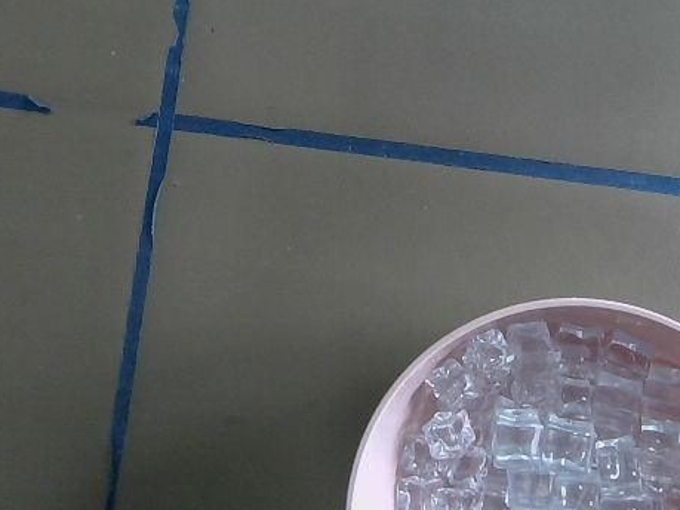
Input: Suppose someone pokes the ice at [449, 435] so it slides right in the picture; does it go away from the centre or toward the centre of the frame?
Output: away from the centre
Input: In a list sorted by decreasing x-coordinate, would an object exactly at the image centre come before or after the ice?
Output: after
